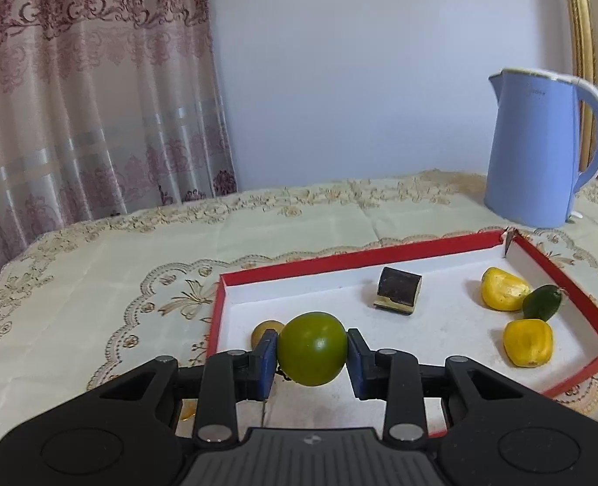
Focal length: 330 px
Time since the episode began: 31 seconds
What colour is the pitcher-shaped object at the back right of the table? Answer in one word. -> Blue
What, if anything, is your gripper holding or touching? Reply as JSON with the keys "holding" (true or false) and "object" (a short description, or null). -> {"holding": true, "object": "round green fruit"}
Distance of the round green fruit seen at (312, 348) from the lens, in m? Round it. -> Approximately 0.13 metres.
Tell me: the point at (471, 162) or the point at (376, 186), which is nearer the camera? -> The point at (376, 186).
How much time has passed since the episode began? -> 31 seconds
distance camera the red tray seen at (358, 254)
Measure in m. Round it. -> Approximately 0.31 metres.
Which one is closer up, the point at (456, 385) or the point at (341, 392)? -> The point at (456, 385).
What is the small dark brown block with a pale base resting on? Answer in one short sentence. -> It is resting on the white surface of the red-edged tray.
